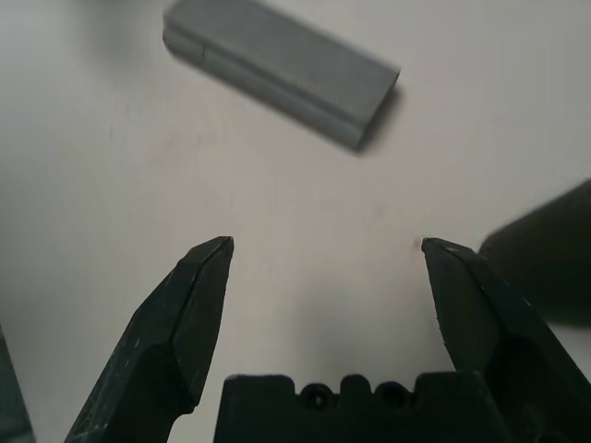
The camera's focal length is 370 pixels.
How far is it from the spot at pixel (324, 374) over to the spot at pixel (25, 281) (meters)? Answer in JSON. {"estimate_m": 0.192}
How far is it from the spot at pixel (520, 76) over to the spot at pixel (109, 59) (meters)? Answer in JSON. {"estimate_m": 0.297}
How far is it from the spot at pixel (102, 365) over to the spot at pixel (373, 83) (meters)? Answer in JSON. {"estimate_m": 0.235}
Looking at this photo, is the spot at pixel (520, 76) or the spot at pixel (324, 374) farther from where the picture was taken? Answer in JSON. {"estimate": "spot at pixel (520, 76)"}
Which is nearer to the camera, would you say: the spot at pixel (109, 59) or the spot at pixel (25, 281)? Answer in JSON. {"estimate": "spot at pixel (25, 281)"}
Tell me the distance from the camera to the spot at pixel (102, 365). Answer in meters. Answer in JSON. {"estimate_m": 0.210}
Find the distance between the spot at pixel (47, 206) and the camera. Answer in meters. Answer in JSON. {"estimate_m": 0.234}
